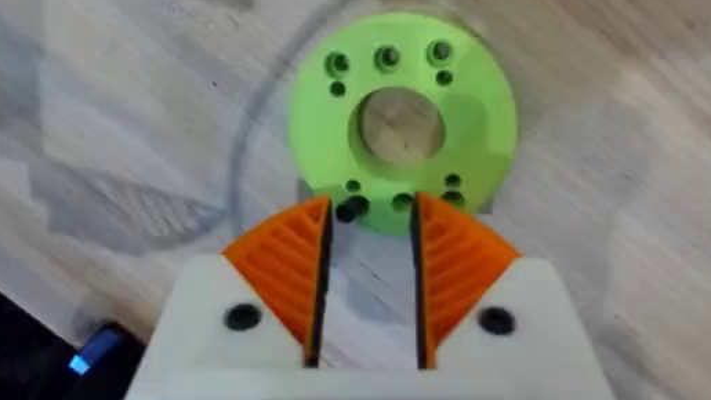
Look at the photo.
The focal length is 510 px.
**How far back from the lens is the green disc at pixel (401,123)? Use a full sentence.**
From where the picture was taken, the green disc at pixel (401,123) is about 21.1 cm away.

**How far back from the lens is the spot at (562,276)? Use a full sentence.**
From where the picture was taken, the spot at (562,276) is about 22.5 cm away.

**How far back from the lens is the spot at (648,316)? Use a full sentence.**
From where the picture was taken, the spot at (648,316) is about 22.4 cm away.

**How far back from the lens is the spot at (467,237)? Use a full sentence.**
From where the picture was taken, the spot at (467,237) is about 17.3 cm away.

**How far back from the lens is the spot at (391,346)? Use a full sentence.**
From where the picture was taken, the spot at (391,346) is about 26.0 cm away.

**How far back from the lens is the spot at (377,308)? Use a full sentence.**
From where the picture was taken, the spot at (377,308) is about 25.2 cm away.

